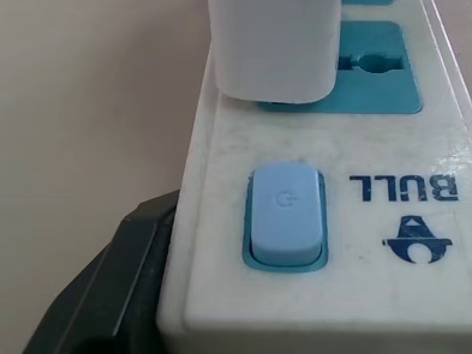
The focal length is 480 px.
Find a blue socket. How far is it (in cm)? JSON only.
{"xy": [386, 90], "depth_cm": 9.7}
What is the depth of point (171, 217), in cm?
8.4
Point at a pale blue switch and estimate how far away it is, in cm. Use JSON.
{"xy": [285, 215], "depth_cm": 7.4}
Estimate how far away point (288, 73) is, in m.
0.087
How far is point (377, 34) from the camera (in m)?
0.110
